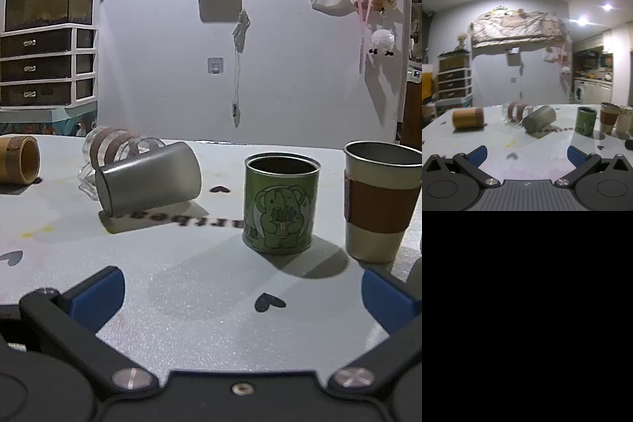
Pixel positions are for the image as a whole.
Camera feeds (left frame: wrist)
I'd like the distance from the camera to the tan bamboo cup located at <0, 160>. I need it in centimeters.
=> About 45.9 cm.
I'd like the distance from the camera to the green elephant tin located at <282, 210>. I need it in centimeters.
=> About 34.1 cm.
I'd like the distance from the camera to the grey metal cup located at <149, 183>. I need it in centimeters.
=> About 41.1 cm.
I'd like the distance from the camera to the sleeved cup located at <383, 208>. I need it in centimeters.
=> About 31.3 cm.
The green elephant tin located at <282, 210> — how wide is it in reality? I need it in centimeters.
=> About 6.8 cm.
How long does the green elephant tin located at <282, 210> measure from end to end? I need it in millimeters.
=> It comes to about 105 mm.
